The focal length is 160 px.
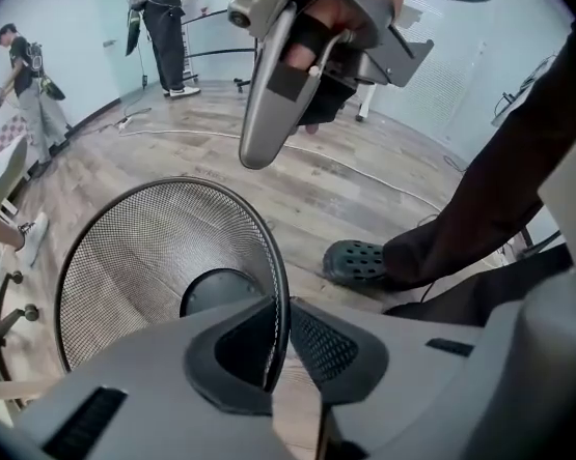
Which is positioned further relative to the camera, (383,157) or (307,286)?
(383,157)

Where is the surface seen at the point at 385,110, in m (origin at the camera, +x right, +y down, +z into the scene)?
(1.020, -1.213, 1.200)

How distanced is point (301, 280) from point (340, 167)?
0.495 meters

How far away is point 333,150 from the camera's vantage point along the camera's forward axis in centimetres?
67.7

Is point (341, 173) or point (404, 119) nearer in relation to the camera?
point (341, 173)

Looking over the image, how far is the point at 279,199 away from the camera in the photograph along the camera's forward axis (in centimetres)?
48.5

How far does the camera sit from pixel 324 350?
6.8cm

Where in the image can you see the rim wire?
(279, 299)

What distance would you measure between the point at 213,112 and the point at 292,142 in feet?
2.212

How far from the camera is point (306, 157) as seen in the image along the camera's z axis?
2.023ft

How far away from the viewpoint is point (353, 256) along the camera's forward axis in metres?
0.334

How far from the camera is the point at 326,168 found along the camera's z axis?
594mm

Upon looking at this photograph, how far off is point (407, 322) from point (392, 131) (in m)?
1.487

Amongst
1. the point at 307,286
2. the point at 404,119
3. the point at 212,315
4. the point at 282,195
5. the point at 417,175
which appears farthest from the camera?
the point at 404,119

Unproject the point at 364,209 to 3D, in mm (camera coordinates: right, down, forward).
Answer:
(263, -67, 501)

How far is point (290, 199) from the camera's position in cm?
48.9

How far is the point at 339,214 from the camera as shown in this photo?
47.7cm

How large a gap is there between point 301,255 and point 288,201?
0.595 feet
